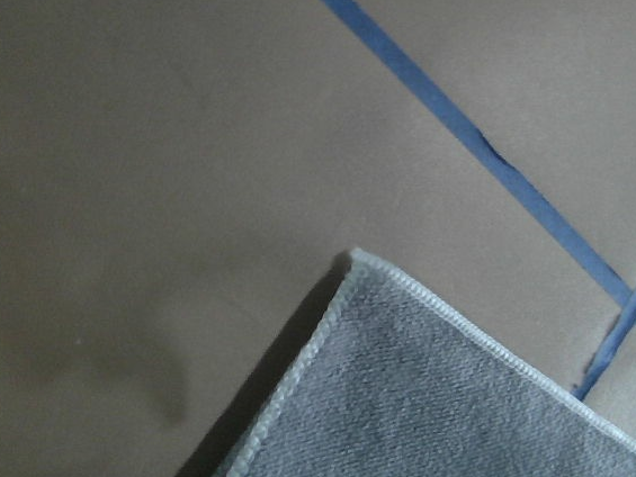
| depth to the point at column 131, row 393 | 177 mm |
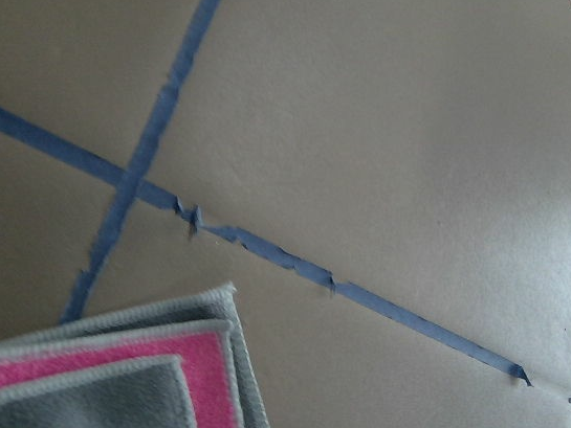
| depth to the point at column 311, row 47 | 325 mm |
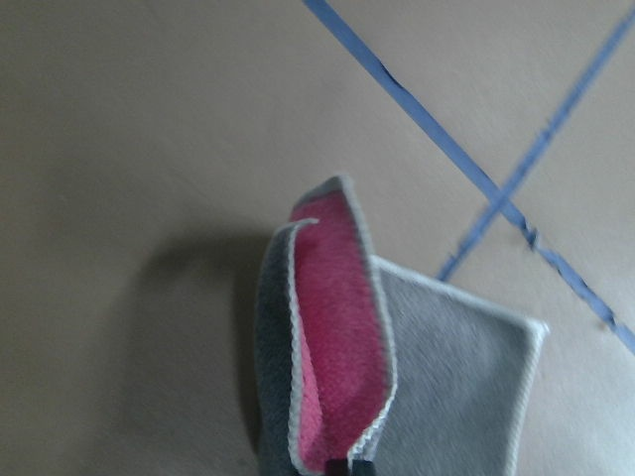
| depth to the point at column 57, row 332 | 204 mm |
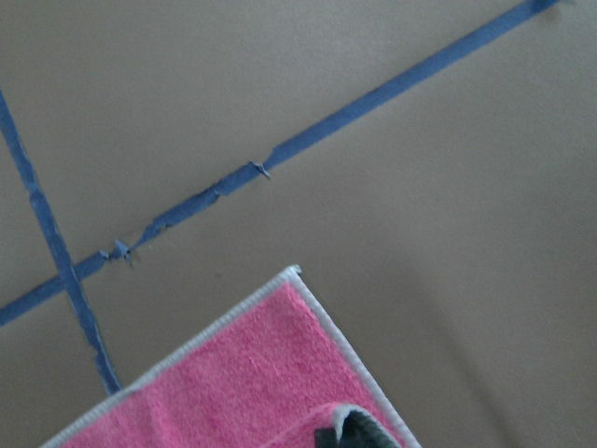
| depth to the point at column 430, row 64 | 239 mm |
